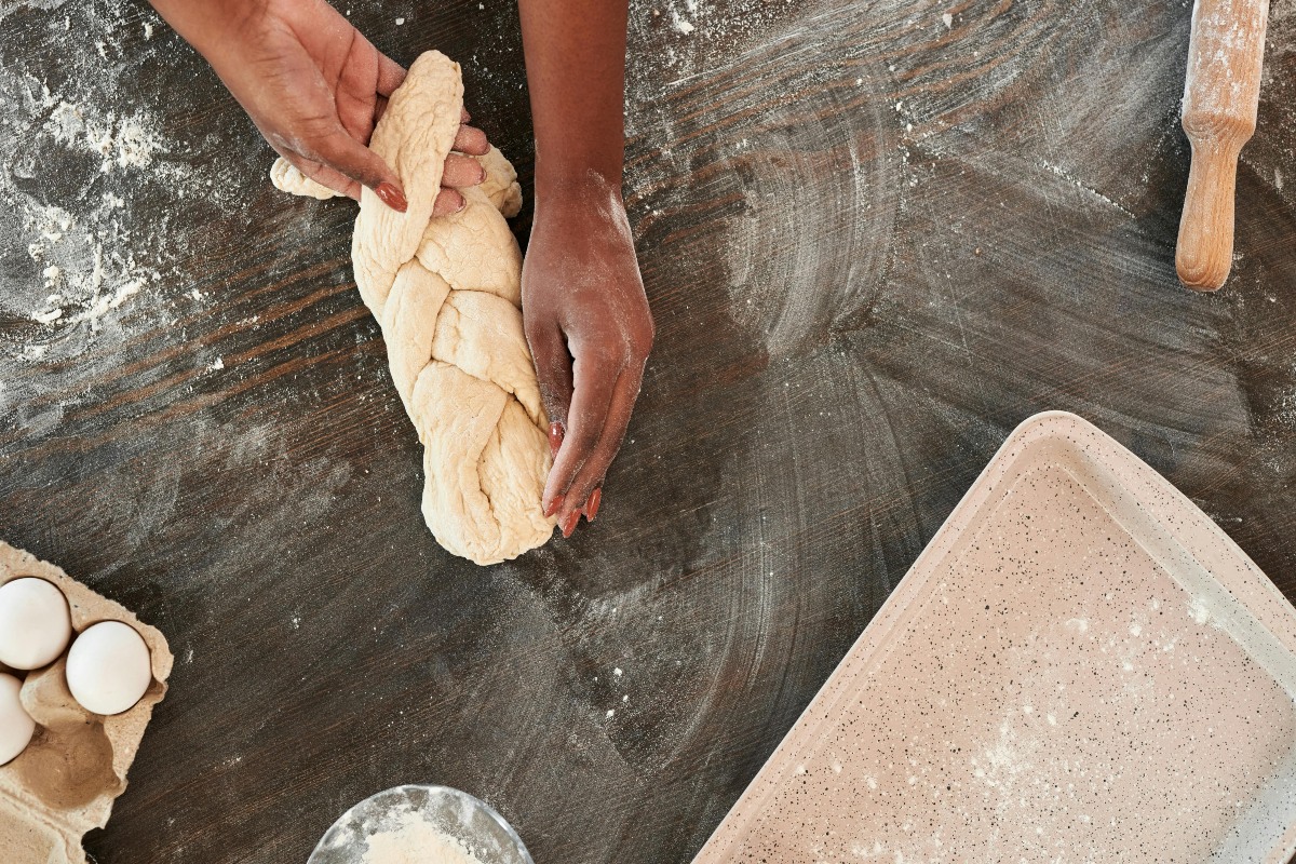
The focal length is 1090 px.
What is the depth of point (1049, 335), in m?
0.553
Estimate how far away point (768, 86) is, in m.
0.558
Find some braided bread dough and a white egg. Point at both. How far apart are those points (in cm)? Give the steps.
Braided bread dough: at (454, 323), depth ~ 51.2 cm
White egg: at (109, 667), depth ~ 51.2 cm
Offset across the image ~ 22.9 cm
Depth offset = 51.2 - 51.2 = 0.0 cm
Distance = sqrt(offset across the image**2 + depth offset**2) = sqrt(22.9**2 + 0.0**2) = 22.9 cm
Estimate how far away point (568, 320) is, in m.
0.501
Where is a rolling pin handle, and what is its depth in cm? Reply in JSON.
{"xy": [1207, 216], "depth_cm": 53.0}
